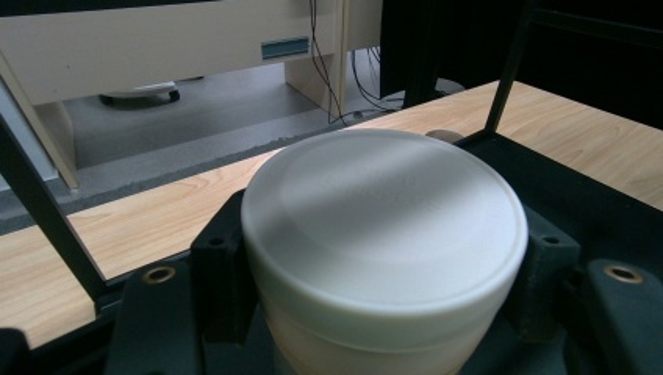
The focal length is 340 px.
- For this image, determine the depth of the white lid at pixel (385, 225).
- roughly 6.7 cm
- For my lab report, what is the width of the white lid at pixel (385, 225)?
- roughly 5.8 cm
